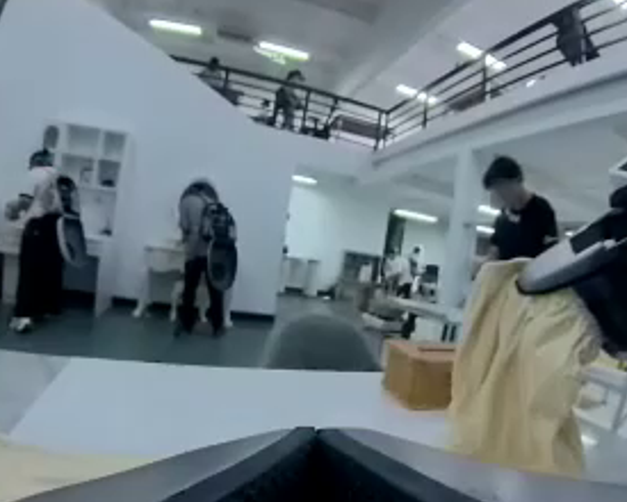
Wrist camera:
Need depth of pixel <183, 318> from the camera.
About 328.9 centimeters
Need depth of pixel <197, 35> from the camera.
About 729.3 centimeters
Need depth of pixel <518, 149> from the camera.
About 336.3 centimeters
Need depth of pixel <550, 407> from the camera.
About 22.8 centimeters
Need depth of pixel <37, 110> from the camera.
About 307.9 centimeters
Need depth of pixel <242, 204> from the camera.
About 399.4 centimeters
